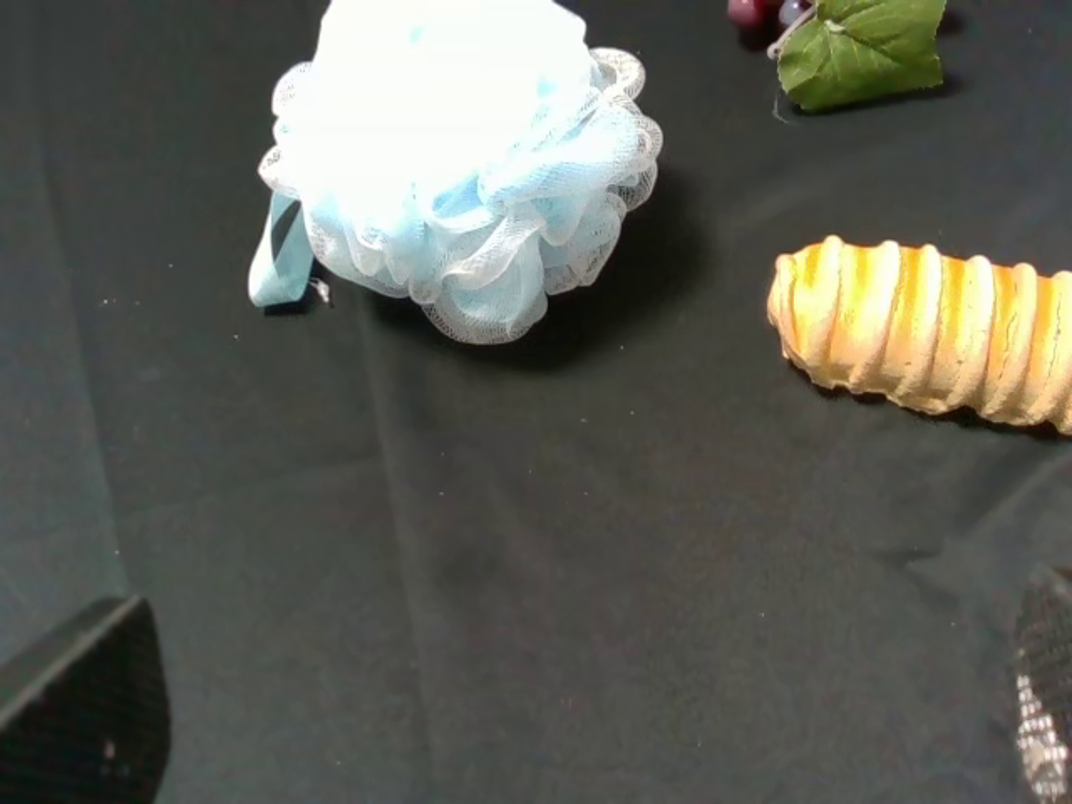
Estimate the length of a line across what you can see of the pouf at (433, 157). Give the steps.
Actual span ≈ 15.5 cm
Endpoints: (274, 129), (648, 197)
Span in pixels = √((648 − 274)² + (197 − 129)²) = 380 px
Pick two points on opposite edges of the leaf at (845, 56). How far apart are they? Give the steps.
Actual span ≈ 7.3 cm
Endpoints: (778, 56), (938, 56)
Span in pixels = 938 − 778 = 160 px
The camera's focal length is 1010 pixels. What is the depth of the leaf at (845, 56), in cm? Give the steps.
Depth = focal length × actual span / span in pixels = 1010 × 7.3 / 160 = 46.1 cm
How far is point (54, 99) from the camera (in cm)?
51.2
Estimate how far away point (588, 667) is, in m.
0.360
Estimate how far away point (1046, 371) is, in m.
0.376
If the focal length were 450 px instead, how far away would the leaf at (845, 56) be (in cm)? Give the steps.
Depth = focal length × actual span / span in pixels = 450 × 7.3 / 160 = 20.5 cm
